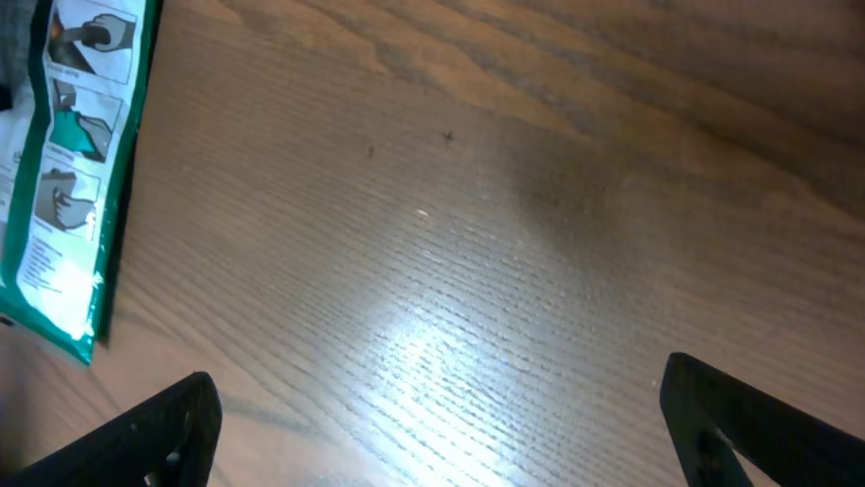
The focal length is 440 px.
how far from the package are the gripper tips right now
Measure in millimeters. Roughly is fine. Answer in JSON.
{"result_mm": 285}

